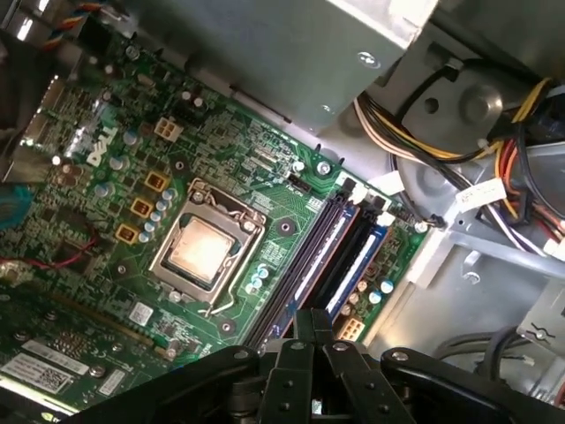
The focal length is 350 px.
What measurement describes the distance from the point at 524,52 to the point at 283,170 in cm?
15.3

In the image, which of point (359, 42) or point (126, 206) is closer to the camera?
point (359, 42)

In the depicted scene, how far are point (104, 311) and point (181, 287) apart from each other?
0.176ft

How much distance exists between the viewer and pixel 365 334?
0.237 metres

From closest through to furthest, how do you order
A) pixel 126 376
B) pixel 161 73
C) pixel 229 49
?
1. pixel 229 49
2. pixel 126 376
3. pixel 161 73

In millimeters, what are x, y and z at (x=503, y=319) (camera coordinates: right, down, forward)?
(159, 75, 249)

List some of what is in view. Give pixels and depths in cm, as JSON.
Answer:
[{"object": "motherboard", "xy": [106, 204], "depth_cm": 21.4}, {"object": "square silver processor chip", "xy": [199, 251], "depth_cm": 21.3}]

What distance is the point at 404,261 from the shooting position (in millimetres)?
224

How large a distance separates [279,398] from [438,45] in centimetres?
22.6

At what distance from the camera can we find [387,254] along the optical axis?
22.3 cm

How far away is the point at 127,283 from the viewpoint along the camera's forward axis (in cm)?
21.9

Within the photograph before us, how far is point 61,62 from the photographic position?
170 millimetres

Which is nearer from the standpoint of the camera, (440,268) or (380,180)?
(380,180)

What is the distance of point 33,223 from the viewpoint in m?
0.214

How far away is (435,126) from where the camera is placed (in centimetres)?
22.5

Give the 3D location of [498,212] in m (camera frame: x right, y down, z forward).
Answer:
(0.129, -0.002, 0.207)

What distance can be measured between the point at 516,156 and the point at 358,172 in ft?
0.281

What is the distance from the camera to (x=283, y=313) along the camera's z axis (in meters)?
0.214
